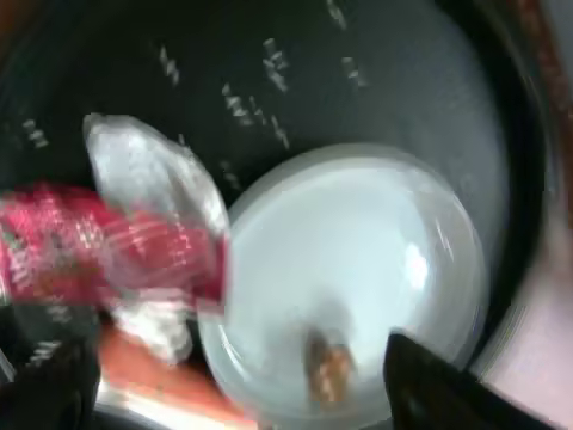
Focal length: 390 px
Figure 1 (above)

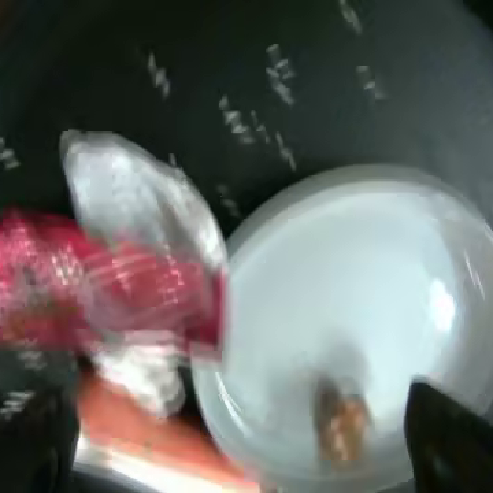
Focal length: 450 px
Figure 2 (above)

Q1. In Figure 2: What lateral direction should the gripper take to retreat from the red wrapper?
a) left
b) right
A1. b

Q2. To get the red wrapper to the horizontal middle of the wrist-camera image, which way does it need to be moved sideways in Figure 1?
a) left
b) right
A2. b

